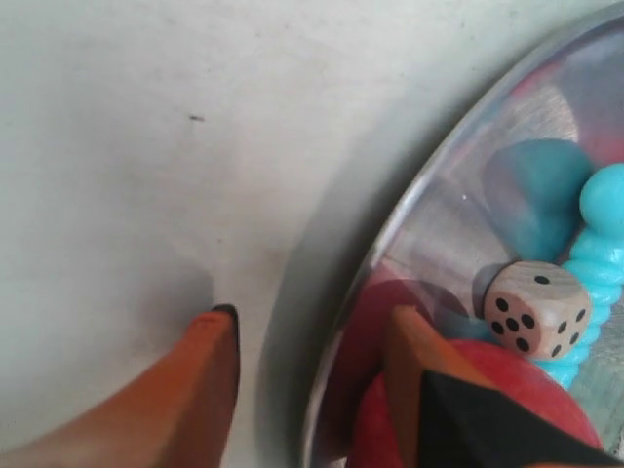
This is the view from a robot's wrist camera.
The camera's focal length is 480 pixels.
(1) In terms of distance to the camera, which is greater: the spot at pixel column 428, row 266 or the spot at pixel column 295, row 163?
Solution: the spot at pixel column 428, row 266
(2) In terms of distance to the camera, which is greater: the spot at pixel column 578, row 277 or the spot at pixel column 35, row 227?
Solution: the spot at pixel column 578, row 277
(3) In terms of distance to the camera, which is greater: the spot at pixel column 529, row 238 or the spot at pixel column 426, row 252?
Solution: the spot at pixel column 529, row 238
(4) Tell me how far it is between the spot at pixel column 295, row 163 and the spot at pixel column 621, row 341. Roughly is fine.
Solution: 17cm
